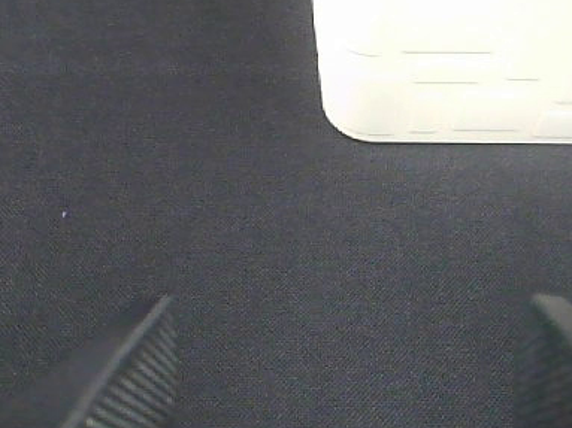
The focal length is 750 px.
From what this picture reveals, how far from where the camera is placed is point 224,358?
37.5cm

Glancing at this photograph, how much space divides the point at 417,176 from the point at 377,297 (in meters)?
0.082

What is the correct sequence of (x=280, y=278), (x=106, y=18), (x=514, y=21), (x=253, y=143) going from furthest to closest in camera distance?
(x=106, y=18) → (x=253, y=143) → (x=280, y=278) → (x=514, y=21)

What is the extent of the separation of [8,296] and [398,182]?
215mm

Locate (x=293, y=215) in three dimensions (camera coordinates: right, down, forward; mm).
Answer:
(4, 1, 419)

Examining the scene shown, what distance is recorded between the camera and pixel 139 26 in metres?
0.510

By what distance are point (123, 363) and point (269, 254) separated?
0.303 m

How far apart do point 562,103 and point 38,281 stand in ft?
0.974

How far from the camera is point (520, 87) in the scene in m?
0.393

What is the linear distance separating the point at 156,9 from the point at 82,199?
16.0cm

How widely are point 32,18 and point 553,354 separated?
48.7cm

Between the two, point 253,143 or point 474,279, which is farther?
point 253,143

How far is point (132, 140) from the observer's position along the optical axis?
0.454 m

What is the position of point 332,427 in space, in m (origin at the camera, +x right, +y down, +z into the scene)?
(0.022, 0.098, 0.353)

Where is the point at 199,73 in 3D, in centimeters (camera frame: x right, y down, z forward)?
(-5.6, -9.1, 48.3)

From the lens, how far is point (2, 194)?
0.437 meters

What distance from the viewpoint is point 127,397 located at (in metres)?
0.104

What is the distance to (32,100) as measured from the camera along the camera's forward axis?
47.6cm

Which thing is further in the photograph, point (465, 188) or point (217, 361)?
point (465, 188)

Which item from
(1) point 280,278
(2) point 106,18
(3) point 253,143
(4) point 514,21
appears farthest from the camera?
(2) point 106,18

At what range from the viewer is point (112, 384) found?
0.099 m

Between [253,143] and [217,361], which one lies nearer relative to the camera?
[217,361]

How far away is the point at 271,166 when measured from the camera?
0.439 meters
